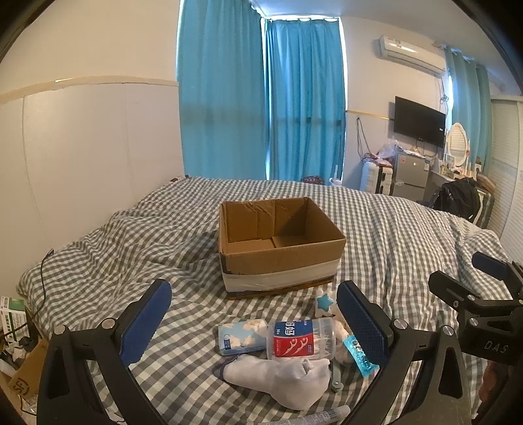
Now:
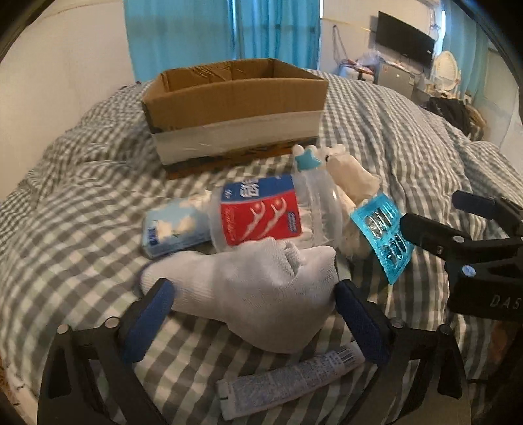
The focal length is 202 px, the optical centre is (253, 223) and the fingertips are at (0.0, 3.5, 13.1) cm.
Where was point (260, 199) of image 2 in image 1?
[295, 336]
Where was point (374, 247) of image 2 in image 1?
[355, 358]
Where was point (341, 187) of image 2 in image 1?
[341, 323]
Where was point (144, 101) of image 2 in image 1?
[223, 253]
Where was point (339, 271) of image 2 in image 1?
[334, 370]
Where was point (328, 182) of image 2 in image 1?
[332, 328]
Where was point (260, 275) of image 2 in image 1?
[290, 374]
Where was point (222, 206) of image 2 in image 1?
[274, 338]
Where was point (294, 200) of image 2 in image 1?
[312, 338]
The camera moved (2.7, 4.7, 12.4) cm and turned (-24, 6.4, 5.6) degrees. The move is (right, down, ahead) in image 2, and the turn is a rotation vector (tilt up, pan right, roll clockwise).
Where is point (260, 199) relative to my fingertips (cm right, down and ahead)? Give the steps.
Match in image 1: (295, 336)
Lens distortion: too large to triangulate
Depth by eye ≈ 12.0 cm
Right of the camera = (x − centre x) × depth ÷ focal length = (260 − 253) × 12.0 ÷ 202 = 0.4 cm
Down from the camera = (y − centre y) × depth ÷ focal length = (199 − 223) × 12.0 ÷ 202 = -1.4 cm
Offset = (right, down, depth) − fingertips = (0.4, -1.4, 12.0) − (0.0, 3.5, 13.1) = (0.4, -4.9, -1.1) cm
Between the fingers? no
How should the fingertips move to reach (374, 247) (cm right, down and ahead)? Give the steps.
Match in image 1: (355, 358)
Lens distortion: too large to triangulate
Depth by eye ≈ 12.4 cm
Right of the camera ≈ 8.5 cm
Down from the camera ≈ 1.7 cm
Offset = (right, down, depth) − fingertips = (8.5, 1.7, 12.4) − (0.0, 3.5, 13.1) = (8.5, -1.8, -0.7) cm
Between the fingers? no
